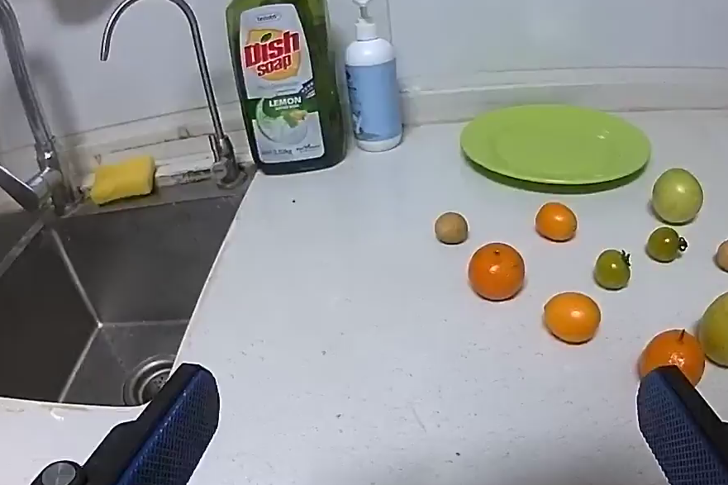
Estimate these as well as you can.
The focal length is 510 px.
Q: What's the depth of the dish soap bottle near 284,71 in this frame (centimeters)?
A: 50.9
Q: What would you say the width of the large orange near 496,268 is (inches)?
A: 1.6
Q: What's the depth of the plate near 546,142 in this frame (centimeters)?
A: 59.0
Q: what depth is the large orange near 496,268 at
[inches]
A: 14.0
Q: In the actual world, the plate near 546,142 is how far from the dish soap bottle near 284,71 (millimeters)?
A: 312
